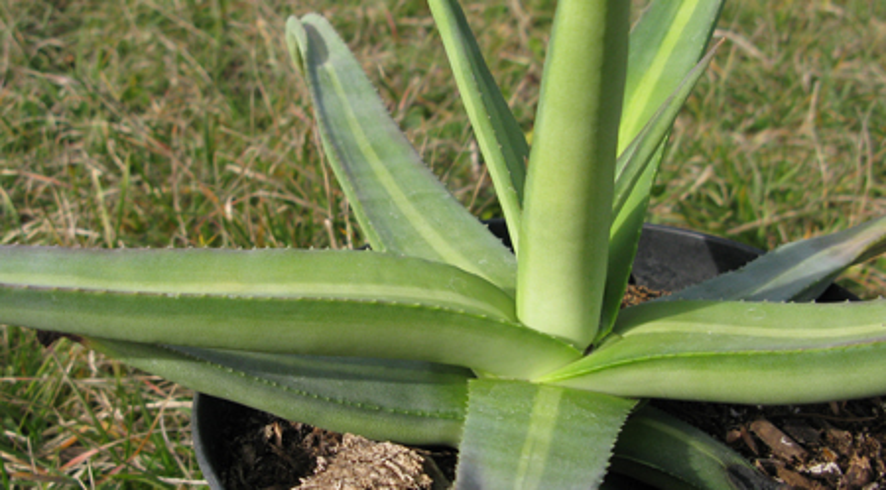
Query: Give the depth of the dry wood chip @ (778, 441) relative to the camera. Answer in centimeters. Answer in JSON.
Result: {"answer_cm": 41.4}
